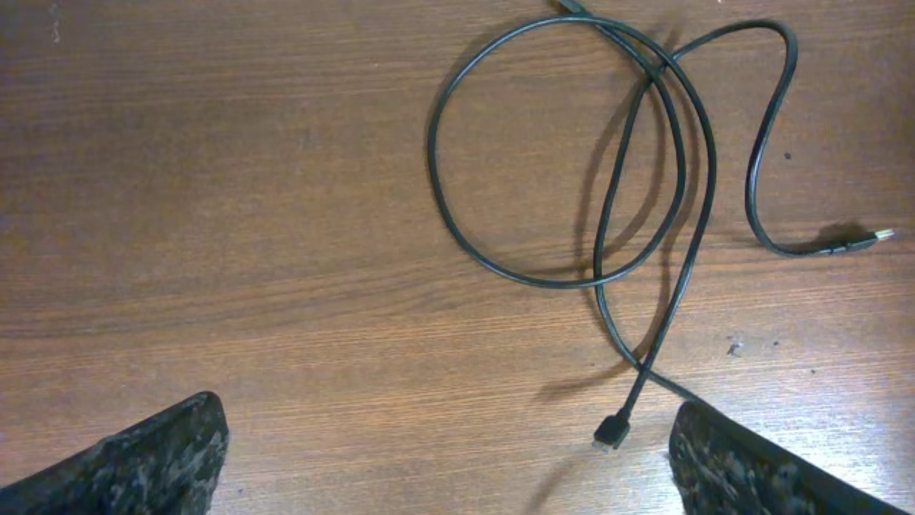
end effector approach distance the small plug at pixel <611, 431>: 162 mm
end effector line-up move for the small plug at pixel <611, 431>: Right 105 mm, then down 174 mm
